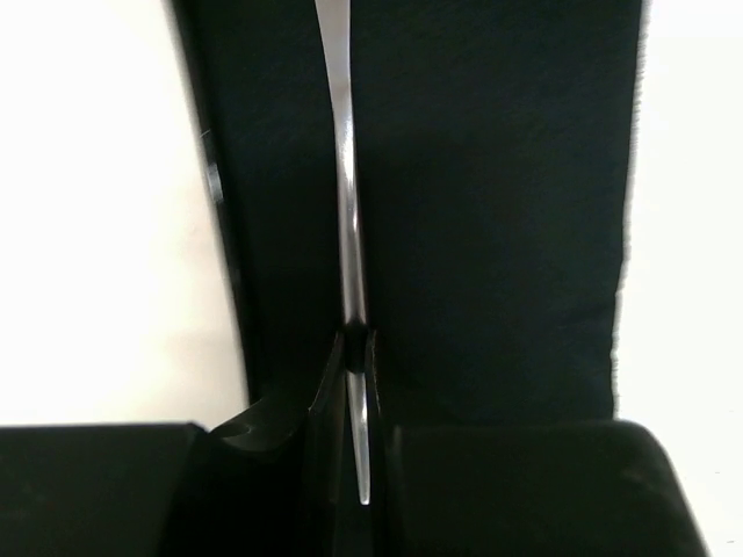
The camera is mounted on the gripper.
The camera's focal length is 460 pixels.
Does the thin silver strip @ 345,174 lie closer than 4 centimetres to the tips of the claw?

no

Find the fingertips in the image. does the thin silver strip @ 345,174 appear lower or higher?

higher

